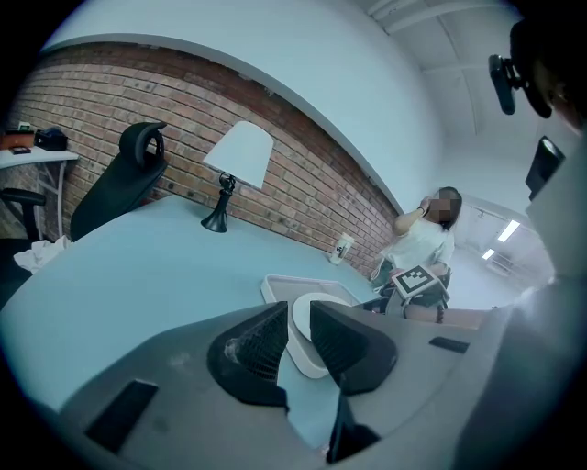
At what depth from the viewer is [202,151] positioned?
534 mm

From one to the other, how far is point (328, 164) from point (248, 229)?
63.8cm

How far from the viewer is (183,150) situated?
0.493 metres

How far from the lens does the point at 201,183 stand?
0.585 m

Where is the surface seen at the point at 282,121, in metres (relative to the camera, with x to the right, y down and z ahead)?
(-0.069, -0.604, 0.620)

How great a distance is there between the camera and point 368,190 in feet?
3.394

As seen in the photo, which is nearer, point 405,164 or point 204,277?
point 204,277

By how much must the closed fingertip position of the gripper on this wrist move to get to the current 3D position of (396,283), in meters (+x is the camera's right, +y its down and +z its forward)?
(0.175, 0.034, 0.100)

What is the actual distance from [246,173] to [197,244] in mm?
245

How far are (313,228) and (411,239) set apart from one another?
0.644 metres

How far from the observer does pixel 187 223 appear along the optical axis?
386mm

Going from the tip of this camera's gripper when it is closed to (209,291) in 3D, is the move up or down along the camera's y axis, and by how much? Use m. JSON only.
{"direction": "down", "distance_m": 0.049}

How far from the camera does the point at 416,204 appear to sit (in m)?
1.194

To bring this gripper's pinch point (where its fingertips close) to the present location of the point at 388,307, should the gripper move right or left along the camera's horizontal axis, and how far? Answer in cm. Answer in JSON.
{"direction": "right", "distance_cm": 14.6}

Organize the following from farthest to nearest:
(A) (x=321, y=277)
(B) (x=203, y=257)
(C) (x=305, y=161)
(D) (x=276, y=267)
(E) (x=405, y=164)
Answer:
1. (E) (x=405, y=164)
2. (C) (x=305, y=161)
3. (A) (x=321, y=277)
4. (D) (x=276, y=267)
5. (B) (x=203, y=257)

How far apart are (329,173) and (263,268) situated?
74.2 cm

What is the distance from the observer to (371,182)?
1.014 m

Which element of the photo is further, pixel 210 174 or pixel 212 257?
pixel 210 174

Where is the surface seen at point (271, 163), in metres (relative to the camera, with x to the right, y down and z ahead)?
(-0.123, -0.380, 0.692)

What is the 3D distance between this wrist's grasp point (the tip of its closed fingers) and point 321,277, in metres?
0.458

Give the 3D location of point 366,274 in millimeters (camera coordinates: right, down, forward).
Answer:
(850, 471, 1511)

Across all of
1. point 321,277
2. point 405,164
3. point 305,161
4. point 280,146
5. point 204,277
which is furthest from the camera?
point 405,164

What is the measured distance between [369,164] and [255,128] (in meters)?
0.753

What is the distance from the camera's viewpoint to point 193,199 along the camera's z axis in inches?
23.37

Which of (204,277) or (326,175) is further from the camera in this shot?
(326,175)

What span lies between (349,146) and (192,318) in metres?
0.976

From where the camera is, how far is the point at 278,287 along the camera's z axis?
0.311 metres
